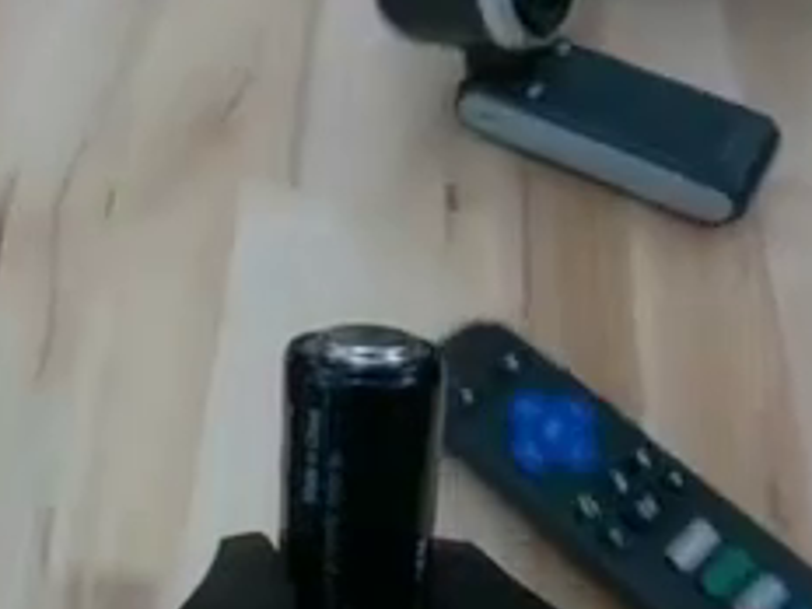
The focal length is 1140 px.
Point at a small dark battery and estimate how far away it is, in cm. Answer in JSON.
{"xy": [362, 372], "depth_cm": 9.2}
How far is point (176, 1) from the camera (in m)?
0.453
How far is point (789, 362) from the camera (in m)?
0.344
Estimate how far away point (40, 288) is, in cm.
37.4
